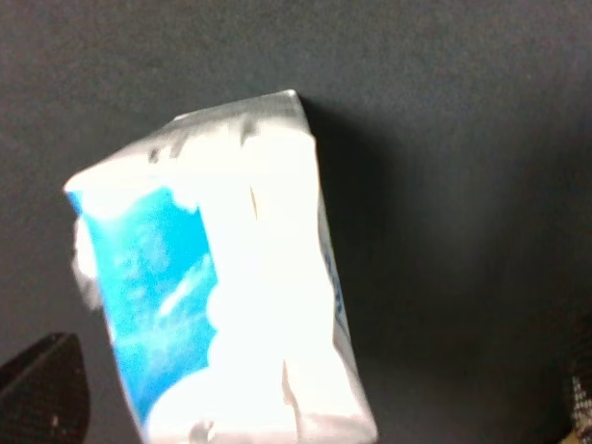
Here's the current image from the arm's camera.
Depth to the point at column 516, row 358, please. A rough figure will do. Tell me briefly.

Maybe 226 mm.

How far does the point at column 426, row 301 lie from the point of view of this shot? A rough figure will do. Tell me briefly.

Roughly 218 mm from the viewpoint.

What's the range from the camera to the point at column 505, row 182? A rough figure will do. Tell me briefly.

Estimated at 207 mm.

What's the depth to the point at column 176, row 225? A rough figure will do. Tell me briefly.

Roughly 94 mm.

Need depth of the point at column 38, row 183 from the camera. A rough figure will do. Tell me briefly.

About 198 mm.

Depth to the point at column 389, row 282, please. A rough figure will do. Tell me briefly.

Looks like 215 mm.

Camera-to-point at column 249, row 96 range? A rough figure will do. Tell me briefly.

I'd say 194 mm.

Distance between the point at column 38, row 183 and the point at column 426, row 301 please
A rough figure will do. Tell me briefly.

The distance is about 143 mm.

